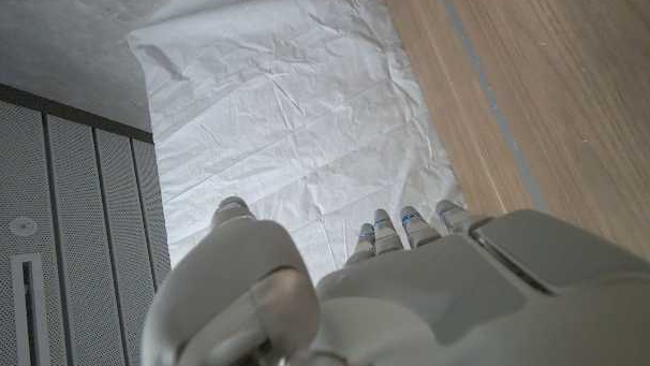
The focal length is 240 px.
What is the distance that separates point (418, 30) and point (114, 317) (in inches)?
63.11

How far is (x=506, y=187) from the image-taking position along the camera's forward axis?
1.095 ft

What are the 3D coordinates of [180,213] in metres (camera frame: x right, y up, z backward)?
(-0.446, -0.087, -0.734)

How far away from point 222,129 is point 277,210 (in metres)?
0.301

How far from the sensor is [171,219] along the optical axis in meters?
0.742

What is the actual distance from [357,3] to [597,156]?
0.638m

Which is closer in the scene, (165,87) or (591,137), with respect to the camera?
(591,137)

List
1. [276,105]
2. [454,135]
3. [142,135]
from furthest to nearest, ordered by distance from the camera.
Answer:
[142,135], [276,105], [454,135]

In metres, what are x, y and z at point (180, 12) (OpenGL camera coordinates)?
(-0.505, 0.547, -0.856)

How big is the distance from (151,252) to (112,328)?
0.397 meters

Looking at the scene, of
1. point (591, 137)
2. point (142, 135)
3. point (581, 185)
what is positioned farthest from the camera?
point (142, 135)

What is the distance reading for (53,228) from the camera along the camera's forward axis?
1041mm

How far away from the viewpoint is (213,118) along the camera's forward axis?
0.750 metres

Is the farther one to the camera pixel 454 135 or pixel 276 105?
pixel 276 105

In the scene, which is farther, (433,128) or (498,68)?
(433,128)

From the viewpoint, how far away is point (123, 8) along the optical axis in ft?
3.125

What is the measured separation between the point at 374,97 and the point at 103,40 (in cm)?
120.4

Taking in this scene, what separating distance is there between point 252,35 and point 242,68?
0.098 metres

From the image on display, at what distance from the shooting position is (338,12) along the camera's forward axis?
2.161 ft

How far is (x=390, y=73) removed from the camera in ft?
2.006

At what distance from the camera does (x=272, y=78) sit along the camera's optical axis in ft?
2.298

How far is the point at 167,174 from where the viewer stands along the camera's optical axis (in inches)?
30.62

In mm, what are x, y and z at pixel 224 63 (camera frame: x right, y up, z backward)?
(-318, 345, -768)
